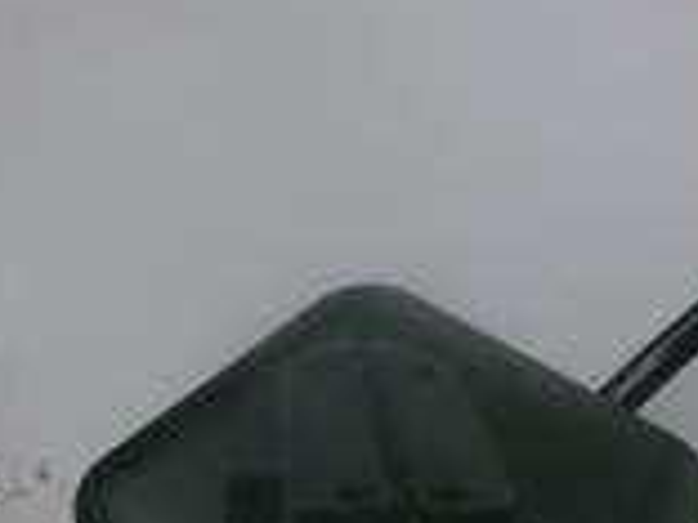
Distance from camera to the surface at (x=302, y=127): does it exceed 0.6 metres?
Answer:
nope
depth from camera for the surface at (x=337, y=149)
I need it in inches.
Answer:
11.0
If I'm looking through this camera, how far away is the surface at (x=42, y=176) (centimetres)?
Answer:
27.1
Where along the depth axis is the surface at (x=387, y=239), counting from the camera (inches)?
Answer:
9.8
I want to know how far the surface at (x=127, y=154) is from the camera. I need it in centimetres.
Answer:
28.0
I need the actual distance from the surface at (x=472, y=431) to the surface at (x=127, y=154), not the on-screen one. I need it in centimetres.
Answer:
20.9
